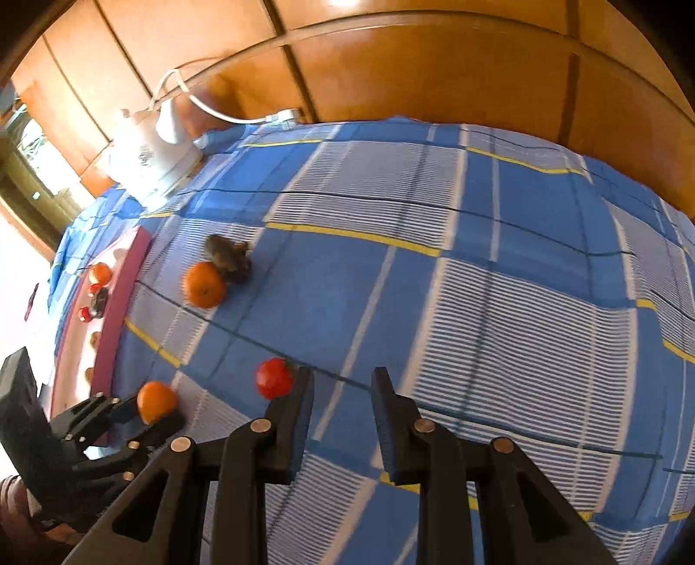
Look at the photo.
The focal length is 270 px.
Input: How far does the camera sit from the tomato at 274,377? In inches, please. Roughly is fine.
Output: 6
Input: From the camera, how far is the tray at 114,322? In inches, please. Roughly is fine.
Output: 9
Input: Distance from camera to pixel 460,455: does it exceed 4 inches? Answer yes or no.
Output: No
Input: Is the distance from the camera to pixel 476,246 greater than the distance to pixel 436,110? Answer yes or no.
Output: No
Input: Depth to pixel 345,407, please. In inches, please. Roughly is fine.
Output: 6
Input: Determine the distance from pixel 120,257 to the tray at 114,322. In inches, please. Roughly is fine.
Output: 7
